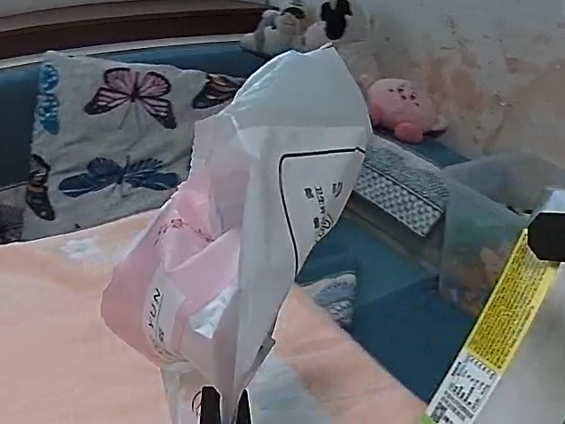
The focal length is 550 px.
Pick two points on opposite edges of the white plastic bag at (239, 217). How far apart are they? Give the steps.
Real span ≈ 8.9 cm
Endpoints: (163, 366), (326, 48)
Apparent span = √((326 - 163)² + (366 - 48)²) = 357 px
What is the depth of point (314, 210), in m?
0.12
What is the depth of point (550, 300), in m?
0.20
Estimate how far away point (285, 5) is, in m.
1.56
